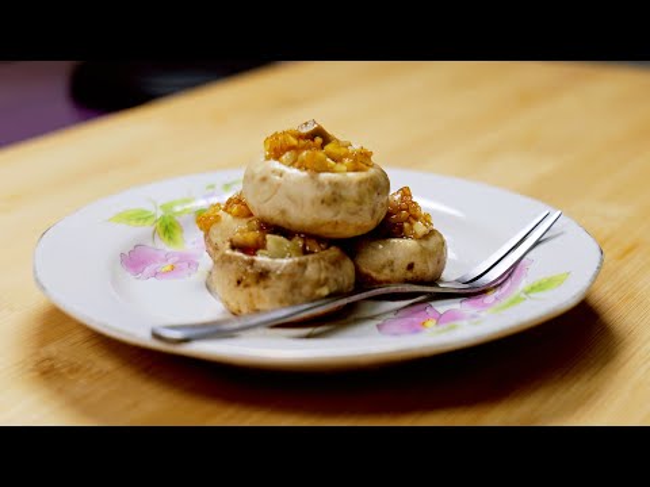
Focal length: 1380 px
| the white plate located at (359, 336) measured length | 184 mm |
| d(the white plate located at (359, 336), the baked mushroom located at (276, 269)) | 33 mm |
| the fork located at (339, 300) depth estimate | 434 mm |
